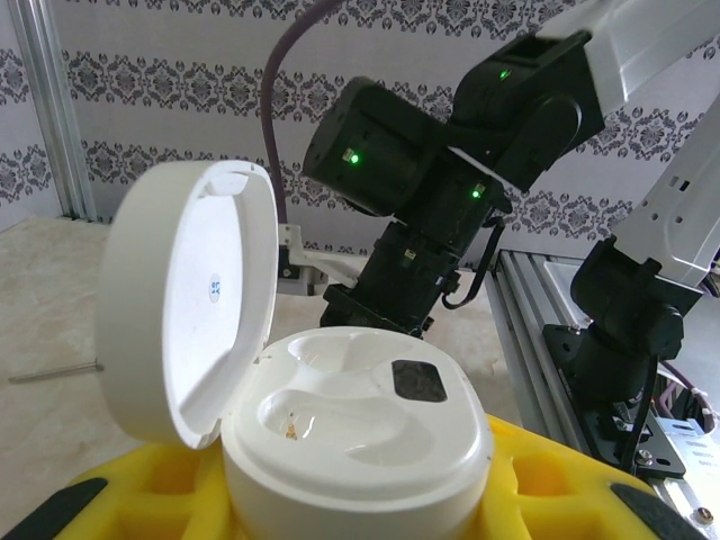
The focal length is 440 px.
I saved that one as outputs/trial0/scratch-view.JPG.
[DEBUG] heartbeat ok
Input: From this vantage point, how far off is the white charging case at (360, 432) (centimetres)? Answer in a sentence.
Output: The white charging case at (360, 432) sits 6.3 centimetres from the camera.
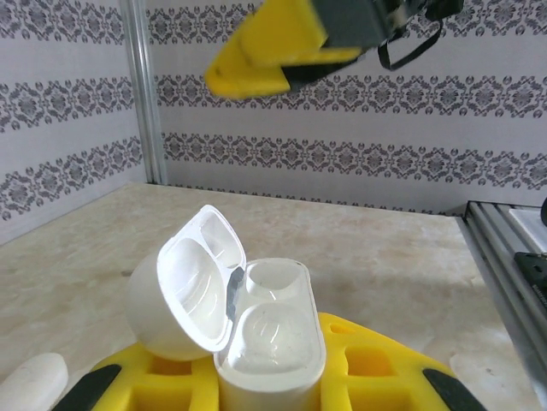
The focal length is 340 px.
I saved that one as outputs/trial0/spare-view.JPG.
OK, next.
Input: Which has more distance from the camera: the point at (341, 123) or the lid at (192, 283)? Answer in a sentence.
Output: From the camera's viewpoint, the farther of the lid at (192, 283) and the point at (341, 123) is the point at (341, 123).
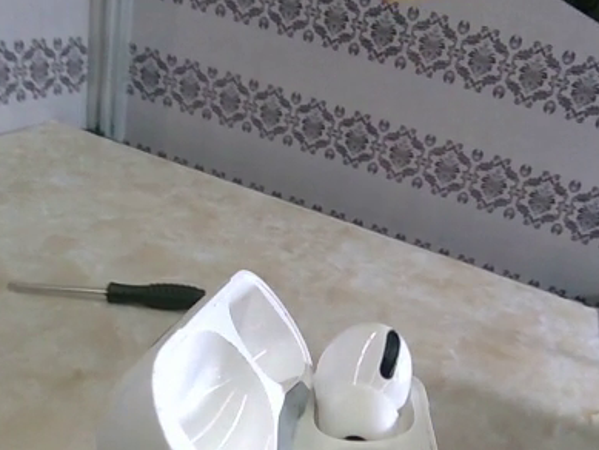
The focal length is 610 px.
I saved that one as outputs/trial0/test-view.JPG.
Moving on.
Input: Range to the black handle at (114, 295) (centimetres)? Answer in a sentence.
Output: The camera's distance to the black handle at (114, 295) comes out to 47.3 centimetres.
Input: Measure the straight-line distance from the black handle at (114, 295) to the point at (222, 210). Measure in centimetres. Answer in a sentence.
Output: The straight-line distance between the black handle at (114, 295) and the point at (222, 210) is 22.2 centimetres.
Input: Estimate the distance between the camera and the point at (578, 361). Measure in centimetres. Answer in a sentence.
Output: The camera depth at the point at (578, 361) is 52.7 centimetres.
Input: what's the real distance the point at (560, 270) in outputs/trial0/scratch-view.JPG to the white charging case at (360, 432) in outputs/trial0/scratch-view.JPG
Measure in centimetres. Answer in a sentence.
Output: Measured in 3D, the distance from the point at (560, 270) in outputs/trial0/scratch-view.JPG to the white charging case at (360, 432) in outputs/trial0/scratch-view.JPG is 68.7 centimetres.
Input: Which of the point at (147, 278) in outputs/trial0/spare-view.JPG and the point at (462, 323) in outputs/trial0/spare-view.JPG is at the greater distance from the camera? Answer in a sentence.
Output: Of the two, the point at (147, 278) in outputs/trial0/spare-view.JPG and the point at (462, 323) in outputs/trial0/spare-view.JPG, the farther is the point at (462, 323) in outputs/trial0/spare-view.JPG.
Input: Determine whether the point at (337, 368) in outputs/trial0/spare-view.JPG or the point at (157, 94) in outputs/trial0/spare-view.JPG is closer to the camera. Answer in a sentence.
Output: Comparing the point at (337, 368) in outputs/trial0/spare-view.JPG with the point at (157, 94) in outputs/trial0/spare-view.JPG, the nearer to the camera is the point at (337, 368) in outputs/trial0/spare-view.JPG.
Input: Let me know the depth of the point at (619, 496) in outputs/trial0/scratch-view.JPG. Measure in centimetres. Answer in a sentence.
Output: The depth of the point at (619, 496) in outputs/trial0/scratch-view.JPG is 5.9 centimetres.
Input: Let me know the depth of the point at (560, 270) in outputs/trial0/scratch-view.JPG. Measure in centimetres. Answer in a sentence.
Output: The z-distance from the camera to the point at (560, 270) in outputs/trial0/scratch-view.JPG is 67.3 centimetres.
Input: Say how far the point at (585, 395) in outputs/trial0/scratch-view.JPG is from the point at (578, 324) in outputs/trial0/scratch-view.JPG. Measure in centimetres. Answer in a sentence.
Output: From the point at (585, 395) in outputs/trial0/scratch-view.JPG to the point at (578, 324) in outputs/trial0/scratch-view.JPG it is 14.4 centimetres.
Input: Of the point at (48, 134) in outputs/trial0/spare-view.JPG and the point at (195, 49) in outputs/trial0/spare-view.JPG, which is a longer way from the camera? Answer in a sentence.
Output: Out of the point at (48, 134) in outputs/trial0/spare-view.JPG and the point at (195, 49) in outputs/trial0/spare-view.JPG, the one further from the camera is the point at (195, 49) in outputs/trial0/spare-view.JPG.
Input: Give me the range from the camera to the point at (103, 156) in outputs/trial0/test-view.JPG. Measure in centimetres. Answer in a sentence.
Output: The point at (103, 156) in outputs/trial0/test-view.JPG sits 75.1 centimetres from the camera.
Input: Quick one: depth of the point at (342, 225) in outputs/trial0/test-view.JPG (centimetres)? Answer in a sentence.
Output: The distance from the camera to the point at (342, 225) in outputs/trial0/test-view.JPG is 70.1 centimetres.
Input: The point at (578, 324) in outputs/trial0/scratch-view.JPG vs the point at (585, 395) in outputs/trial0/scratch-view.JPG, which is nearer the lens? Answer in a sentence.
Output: Of the point at (585, 395) in outputs/trial0/scratch-view.JPG and the point at (578, 324) in outputs/trial0/scratch-view.JPG, the one nearer the lens is the point at (585, 395) in outputs/trial0/scratch-view.JPG.
